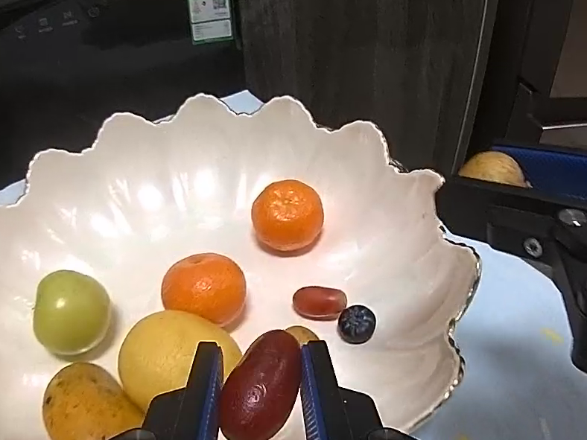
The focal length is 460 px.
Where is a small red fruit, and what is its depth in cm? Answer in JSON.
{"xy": [320, 302], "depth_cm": 25.0}
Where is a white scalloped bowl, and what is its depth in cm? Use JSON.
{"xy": [191, 195], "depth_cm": 32.3}
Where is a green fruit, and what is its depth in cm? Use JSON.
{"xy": [70, 312], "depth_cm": 22.5}
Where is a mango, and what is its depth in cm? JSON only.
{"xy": [84, 411], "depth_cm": 17.8}
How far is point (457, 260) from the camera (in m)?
0.209
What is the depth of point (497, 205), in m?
0.112
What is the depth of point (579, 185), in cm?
11.7
